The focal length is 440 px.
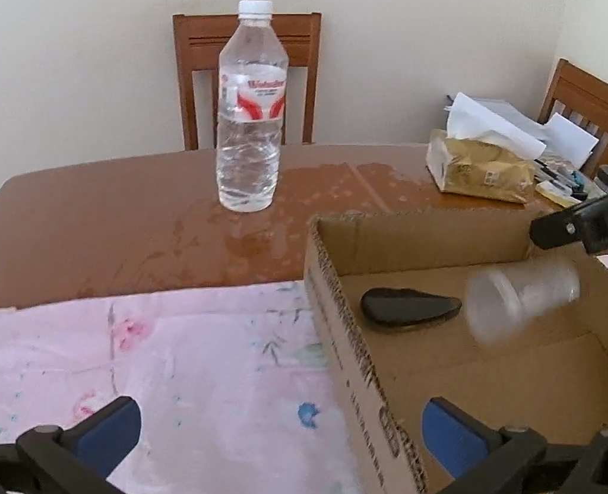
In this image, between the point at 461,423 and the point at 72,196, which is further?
the point at 72,196

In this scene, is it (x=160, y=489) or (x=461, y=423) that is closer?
(x=461, y=423)

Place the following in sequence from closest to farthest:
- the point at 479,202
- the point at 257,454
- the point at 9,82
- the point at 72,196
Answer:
the point at 257,454
the point at 72,196
the point at 479,202
the point at 9,82

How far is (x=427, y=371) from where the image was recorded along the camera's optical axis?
0.293 m

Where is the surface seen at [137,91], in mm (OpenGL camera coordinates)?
(-441, 430, -1089)

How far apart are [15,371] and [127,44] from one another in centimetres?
100.3

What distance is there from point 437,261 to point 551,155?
497 millimetres

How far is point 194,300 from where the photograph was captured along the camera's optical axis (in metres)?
0.343

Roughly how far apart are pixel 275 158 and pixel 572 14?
57.04 inches

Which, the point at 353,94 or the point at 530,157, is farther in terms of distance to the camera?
the point at 353,94

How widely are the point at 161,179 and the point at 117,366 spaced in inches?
11.43

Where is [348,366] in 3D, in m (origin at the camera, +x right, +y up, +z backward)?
(0.027, -0.069, -0.251)

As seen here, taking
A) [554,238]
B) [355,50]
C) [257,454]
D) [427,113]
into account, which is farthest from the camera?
[427,113]

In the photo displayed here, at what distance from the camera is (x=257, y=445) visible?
0.248 meters

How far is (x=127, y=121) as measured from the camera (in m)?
1.124

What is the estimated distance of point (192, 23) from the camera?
0.981m

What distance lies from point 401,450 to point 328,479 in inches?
3.10

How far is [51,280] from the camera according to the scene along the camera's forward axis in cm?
35.5

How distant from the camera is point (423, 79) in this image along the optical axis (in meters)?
1.302

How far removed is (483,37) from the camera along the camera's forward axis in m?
1.256

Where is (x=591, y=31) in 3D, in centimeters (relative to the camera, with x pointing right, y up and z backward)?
(97.7, 76.6, -114.5)

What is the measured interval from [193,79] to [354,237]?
87.5cm

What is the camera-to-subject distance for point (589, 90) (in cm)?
117.9
